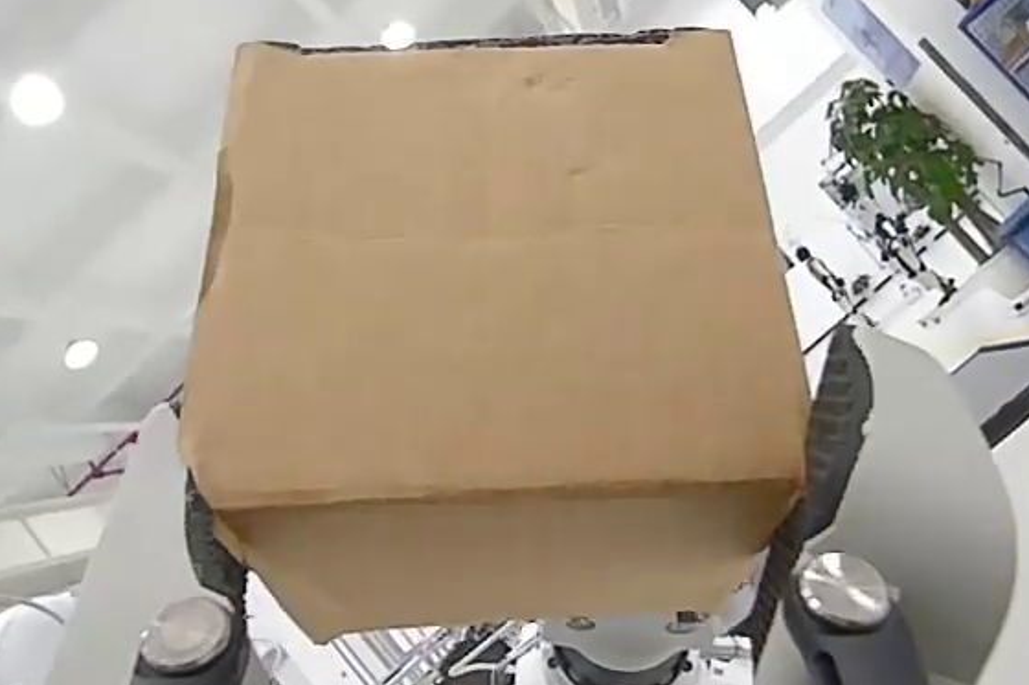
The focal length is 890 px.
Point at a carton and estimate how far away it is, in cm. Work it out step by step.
Location: (495, 292)
Opposite edges: (193, 345), (794, 325)
Apparent span = √((794 − 193)² + (345 − 325)²) = 601 px
Actual span ≈ 7.7 cm
Distance = focal length × actual span ÷ apparent span = 890 × 7.7 ÷ 601 = 11.4 cm
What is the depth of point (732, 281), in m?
0.118
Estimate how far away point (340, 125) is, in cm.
12.9
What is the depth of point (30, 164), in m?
4.401
